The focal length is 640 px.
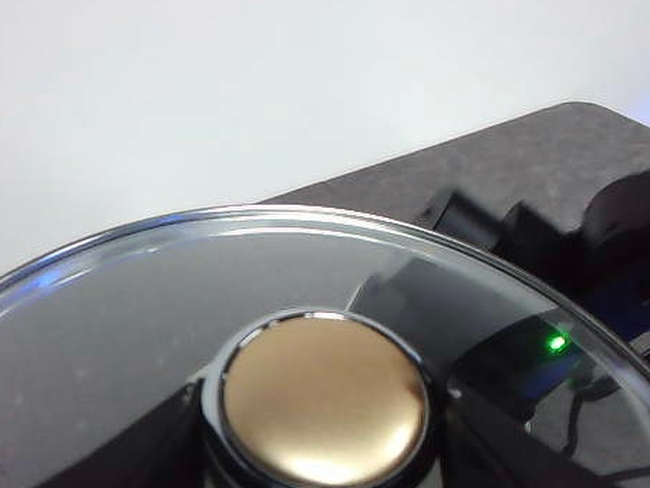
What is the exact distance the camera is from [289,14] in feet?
2.73

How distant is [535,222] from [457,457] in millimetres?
254

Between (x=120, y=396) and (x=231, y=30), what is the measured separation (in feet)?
2.27

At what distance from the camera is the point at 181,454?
0.10 meters

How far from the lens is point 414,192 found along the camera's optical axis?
973mm

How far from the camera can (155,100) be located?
0.80m

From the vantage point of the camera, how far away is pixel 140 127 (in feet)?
2.63

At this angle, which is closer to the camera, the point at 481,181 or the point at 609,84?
the point at 481,181

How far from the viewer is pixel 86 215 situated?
82.2 cm

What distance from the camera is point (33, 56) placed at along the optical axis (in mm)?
695

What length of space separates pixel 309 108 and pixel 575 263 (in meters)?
0.65

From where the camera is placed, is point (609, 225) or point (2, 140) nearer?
point (609, 225)

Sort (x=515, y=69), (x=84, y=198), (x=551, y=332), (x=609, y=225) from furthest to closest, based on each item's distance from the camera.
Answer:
(x=515, y=69) > (x=84, y=198) > (x=609, y=225) > (x=551, y=332)

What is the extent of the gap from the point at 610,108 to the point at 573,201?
1.527 ft

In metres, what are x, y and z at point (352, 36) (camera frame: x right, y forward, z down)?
(0.037, 0.899, -0.285)

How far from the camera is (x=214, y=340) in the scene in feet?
0.65

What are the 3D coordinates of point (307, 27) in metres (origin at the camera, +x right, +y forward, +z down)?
(-0.022, 0.856, -0.283)

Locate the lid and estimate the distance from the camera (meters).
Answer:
[113, 336], 0.192 meters
